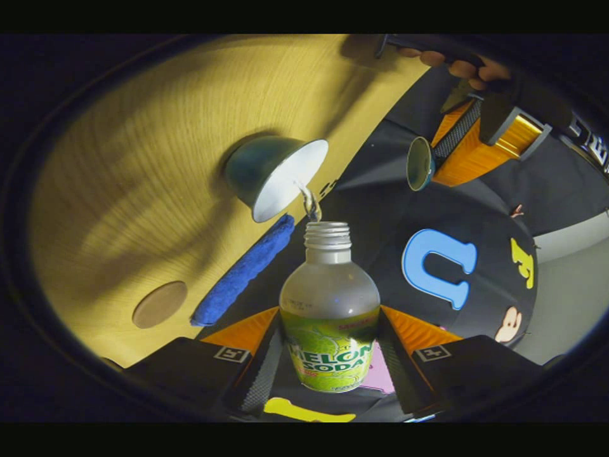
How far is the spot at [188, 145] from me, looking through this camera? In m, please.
0.081 m
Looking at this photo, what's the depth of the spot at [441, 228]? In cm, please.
50.2 cm
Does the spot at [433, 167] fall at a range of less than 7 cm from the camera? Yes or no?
no
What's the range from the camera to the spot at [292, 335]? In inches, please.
4.3 in
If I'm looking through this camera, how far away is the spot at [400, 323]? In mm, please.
98 mm
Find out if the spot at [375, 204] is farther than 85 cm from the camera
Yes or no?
no
